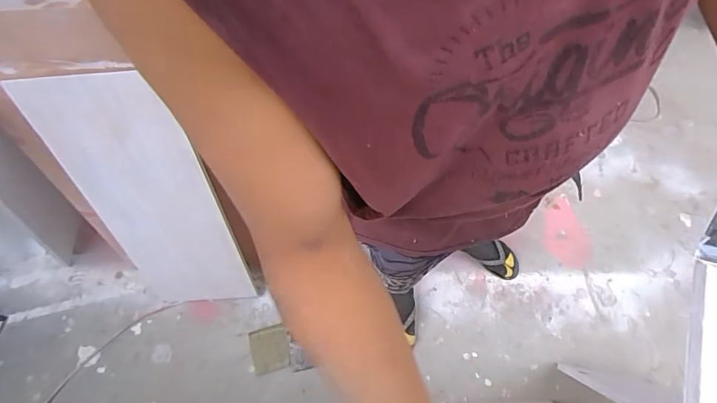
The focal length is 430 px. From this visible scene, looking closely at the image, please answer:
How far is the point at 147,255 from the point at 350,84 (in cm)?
123.5

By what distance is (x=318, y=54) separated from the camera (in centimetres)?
21.6

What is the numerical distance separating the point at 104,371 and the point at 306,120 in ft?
4.405

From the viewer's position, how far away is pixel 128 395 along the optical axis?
121.9cm

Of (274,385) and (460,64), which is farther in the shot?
(274,385)

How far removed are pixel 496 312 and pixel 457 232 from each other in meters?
0.890

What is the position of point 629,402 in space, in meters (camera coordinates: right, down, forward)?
(0.757, 0.562, 1.195)

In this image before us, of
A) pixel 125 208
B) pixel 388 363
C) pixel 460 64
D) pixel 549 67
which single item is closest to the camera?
pixel 460 64

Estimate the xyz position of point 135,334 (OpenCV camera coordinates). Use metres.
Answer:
(-0.683, 0.408, 1.312)

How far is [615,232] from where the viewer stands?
145.2cm

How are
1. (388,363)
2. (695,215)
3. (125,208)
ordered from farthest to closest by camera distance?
(695,215)
(125,208)
(388,363)

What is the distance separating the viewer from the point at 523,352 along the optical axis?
1.292 meters

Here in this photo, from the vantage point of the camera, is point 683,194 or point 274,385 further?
point 683,194

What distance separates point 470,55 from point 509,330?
1258mm

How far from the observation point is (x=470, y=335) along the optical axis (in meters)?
1.319

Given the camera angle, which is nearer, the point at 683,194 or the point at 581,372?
the point at 581,372

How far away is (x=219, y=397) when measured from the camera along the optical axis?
1.238 m

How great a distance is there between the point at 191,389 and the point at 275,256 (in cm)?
113.3

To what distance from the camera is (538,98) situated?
29.4 centimetres

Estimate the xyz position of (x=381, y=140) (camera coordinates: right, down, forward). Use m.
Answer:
(0.015, -0.040, 0.282)

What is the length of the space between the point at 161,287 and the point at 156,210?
33.5 cm

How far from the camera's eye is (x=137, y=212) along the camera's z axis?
1143 millimetres

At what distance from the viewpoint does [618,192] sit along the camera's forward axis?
1499 mm
